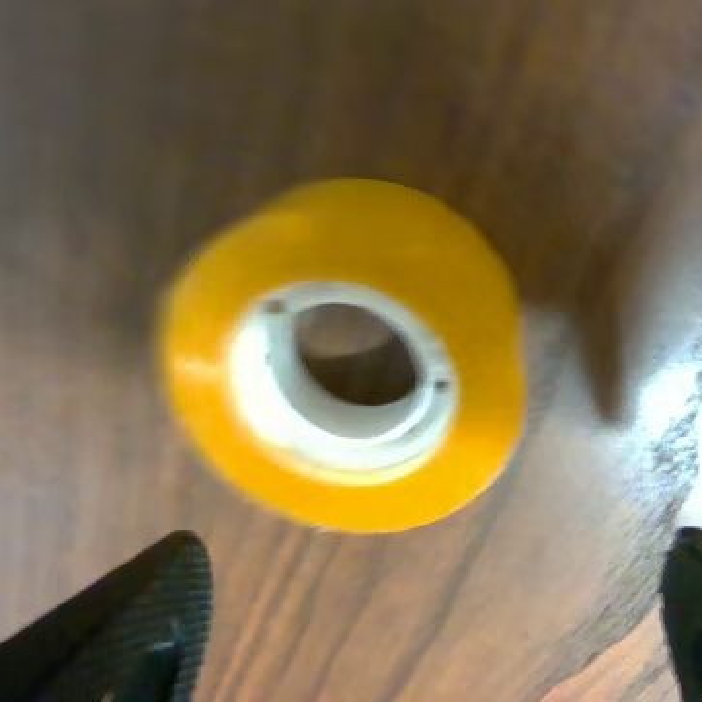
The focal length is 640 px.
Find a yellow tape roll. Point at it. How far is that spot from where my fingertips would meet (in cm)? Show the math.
Where the fingertips would meet: pixel (427, 580), depth ≈ 9.5 cm
Yellow tape roll: pixel (363, 468), depth ≈ 10.3 cm
Ahead = object depth − fingertip depth = 10.3 − 9.5 = 0.8 cm
Right of the fingertips ≈ -1.0 cm
Down from the fingertips ≈ -1.5 cm
Distance = √(ahead² + right² + down²) = √(0.8² + (-1.0)² + (-1.5)²) = 2.0 cm
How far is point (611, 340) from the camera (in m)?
0.105
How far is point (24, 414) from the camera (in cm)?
13.2
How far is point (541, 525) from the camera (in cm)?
12.5
